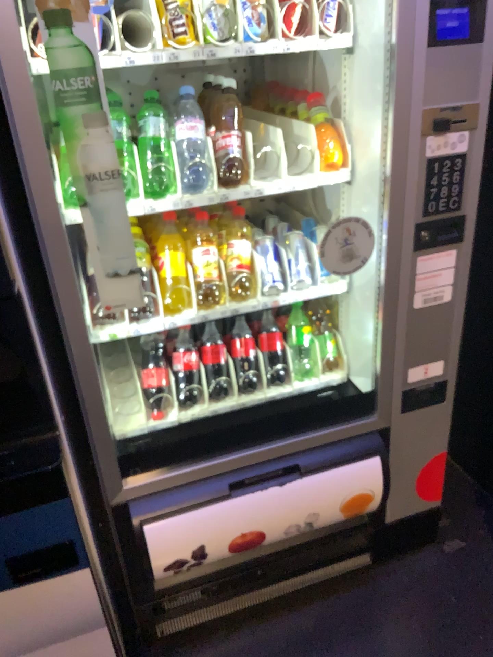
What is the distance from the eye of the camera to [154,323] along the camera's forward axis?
1.21m

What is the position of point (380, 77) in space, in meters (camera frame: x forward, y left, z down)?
(1.12, -0.27, -0.49)

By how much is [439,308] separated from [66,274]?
32.5 inches

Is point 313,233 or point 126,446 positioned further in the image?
point 313,233

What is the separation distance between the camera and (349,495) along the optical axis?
4.38ft

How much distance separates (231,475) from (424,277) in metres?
0.62

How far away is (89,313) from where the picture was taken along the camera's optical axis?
1148 millimetres

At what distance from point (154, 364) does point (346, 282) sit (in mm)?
592

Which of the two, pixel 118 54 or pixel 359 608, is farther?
pixel 359 608

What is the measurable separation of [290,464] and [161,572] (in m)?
0.38

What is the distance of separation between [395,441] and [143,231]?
822 millimetres

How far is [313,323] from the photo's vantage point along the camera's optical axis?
1.53 m

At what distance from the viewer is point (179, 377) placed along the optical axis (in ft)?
4.73

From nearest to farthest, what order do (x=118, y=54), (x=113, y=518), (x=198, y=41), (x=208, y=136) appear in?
(x=118, y=54) → (x=198, y=41) → (x=208, y=136) → (x=113, y=518)

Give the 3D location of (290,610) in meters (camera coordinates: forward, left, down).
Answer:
(1.51, -0.12, 0.79)

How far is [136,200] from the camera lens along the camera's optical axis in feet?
3.90

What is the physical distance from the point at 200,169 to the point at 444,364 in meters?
0.74

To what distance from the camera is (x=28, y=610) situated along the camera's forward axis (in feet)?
3.54

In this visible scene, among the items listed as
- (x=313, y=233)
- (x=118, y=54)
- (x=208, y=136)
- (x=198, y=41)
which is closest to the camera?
(x=118, y=54)

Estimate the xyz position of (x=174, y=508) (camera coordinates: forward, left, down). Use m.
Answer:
(1.21, 0.15, 0.41)

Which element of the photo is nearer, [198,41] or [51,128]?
[51,128]

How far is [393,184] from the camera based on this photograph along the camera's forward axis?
1.09 m

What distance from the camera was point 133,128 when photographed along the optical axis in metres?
1.20
